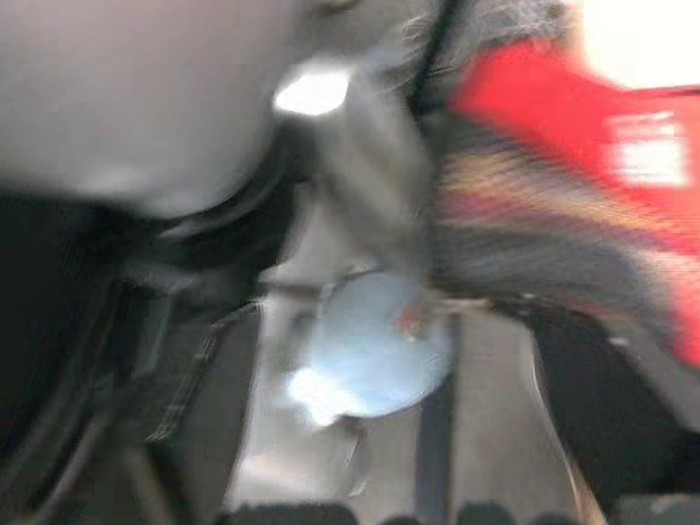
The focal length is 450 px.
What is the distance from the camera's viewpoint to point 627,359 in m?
0.080

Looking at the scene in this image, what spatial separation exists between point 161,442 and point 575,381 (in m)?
0.072

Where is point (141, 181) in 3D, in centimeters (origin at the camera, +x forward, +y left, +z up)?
(14.3, 6.8, 2.6)

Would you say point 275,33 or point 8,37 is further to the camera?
point 275,33

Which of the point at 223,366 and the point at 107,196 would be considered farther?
the point at 107,196

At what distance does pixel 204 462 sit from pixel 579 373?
68 mm

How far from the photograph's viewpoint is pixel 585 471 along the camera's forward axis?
0.071 meters

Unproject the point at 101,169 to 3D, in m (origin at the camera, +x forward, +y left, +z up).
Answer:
(0.130, 0.073, 0.028)

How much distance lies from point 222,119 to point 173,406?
10.3cm

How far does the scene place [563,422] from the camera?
0.262ft

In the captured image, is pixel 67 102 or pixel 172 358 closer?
pixel 172 358

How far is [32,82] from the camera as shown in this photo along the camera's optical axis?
0.321ft

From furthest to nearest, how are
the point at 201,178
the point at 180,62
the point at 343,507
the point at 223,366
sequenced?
1. the point at 201,178
2. the point at 180,62
3. the point at 223,366
4. the point at 343,507

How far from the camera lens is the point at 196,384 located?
72mm

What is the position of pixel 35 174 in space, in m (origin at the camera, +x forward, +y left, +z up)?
(0.125, 0.090, 0.025)

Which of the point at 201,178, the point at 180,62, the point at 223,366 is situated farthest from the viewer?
the point at 201,178

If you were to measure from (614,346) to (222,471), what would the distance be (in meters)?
0.072

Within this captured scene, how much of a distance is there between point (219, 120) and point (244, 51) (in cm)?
2.3

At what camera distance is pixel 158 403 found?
2.59 inches

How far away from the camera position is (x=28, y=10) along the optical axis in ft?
0.292

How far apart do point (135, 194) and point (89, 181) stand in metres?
0.018

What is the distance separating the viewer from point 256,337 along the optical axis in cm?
9.7

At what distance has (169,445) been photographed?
0.199ft
